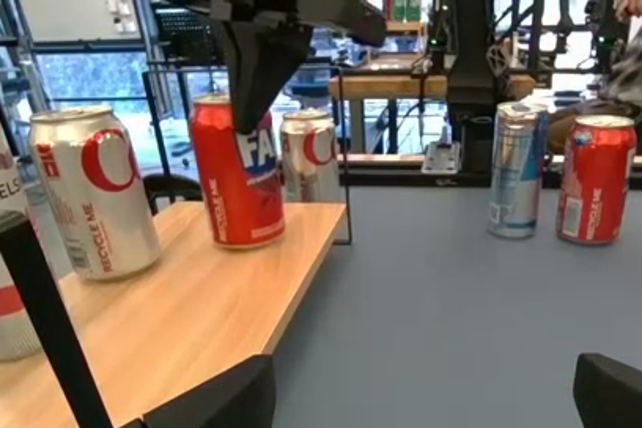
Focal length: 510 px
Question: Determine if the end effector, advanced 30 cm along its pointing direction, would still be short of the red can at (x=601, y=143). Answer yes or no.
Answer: yes

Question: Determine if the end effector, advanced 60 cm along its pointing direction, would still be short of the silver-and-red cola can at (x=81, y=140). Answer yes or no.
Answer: no

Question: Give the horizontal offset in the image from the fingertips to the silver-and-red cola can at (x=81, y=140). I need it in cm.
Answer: It comes to 20.9 cm left.

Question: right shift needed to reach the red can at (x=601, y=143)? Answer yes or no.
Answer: yes

